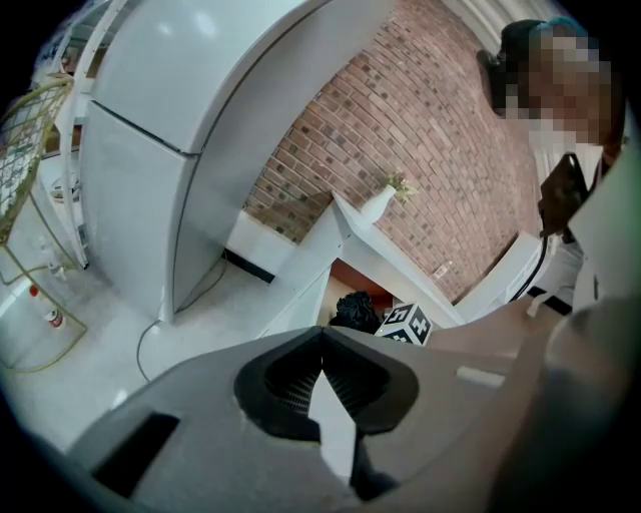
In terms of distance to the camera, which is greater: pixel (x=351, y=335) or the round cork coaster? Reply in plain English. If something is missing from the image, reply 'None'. None
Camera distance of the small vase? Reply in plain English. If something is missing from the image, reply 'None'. Estimated at 0.712 metres.
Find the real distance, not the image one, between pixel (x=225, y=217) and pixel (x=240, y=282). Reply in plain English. Just about 0.445 metres.
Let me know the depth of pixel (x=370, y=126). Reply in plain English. The camera is 0.625 metres from pixel (x=370, y=126).
